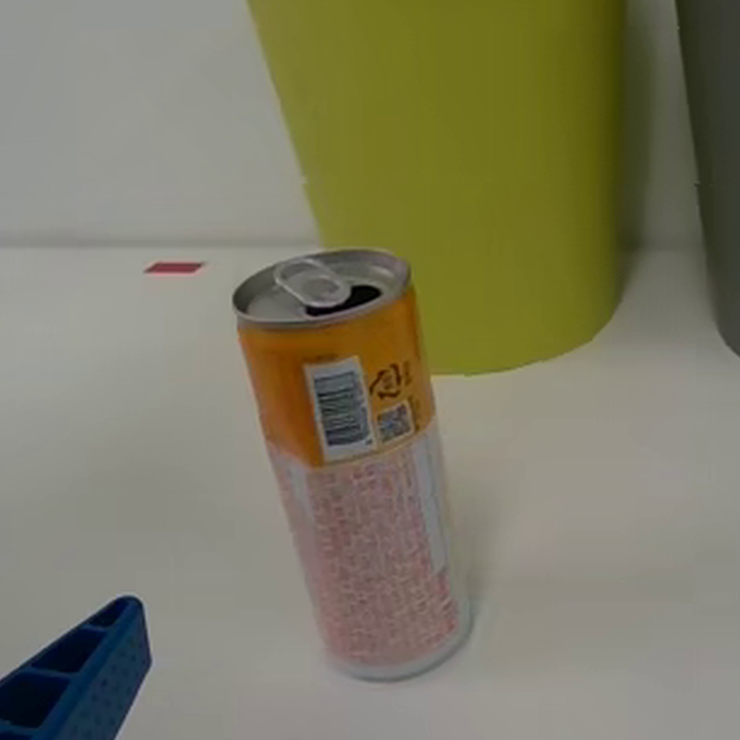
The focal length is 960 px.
the can at (359, 460) estimated length (centimeters) = 13.7
width of the can at (359, 460) in scene (centimeters) = 4.9
